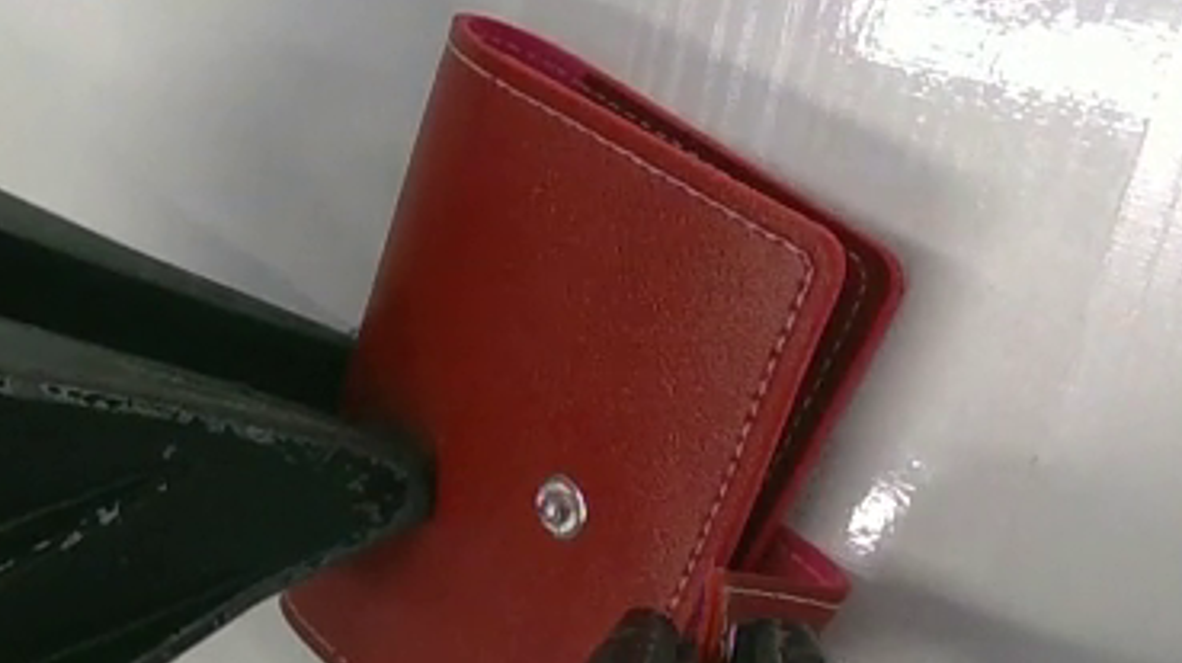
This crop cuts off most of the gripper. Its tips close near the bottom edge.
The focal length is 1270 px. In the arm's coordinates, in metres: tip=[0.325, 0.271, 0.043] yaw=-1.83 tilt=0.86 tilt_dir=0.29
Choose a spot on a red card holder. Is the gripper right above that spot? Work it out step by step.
Red card holder: pixel (626, 331)
Going straight down, the gripper lands at: (829, 594)
Gap right in the image ≈ -0.022 m
Gap up in the image ≈ 0.036 m
Image right, in the arm's axes = (cos(yaw), sin(yaw)) = (cos(-1.83), sin(-1.83)) = (-0.256, -0.967)
Image up, in the arm's axes = (-sin(yaw), cos(yaw)) = (0.967, -0.256)
Move = gap right · image right + gap up · image up = -0.022 · (-0.256, -0.967) + 0.036 · (0.967, -0.256) = (0.040, 0.012) m
New position = tip + move = (0.325, 0.271) + (0.040, 0.012) = (0.365, 0.283) m
Distance to move = √(0.040² + 0.012²) = 0.042 m
Lined up (within 0.02 m)? 0.042 ≥ 0.02, so no
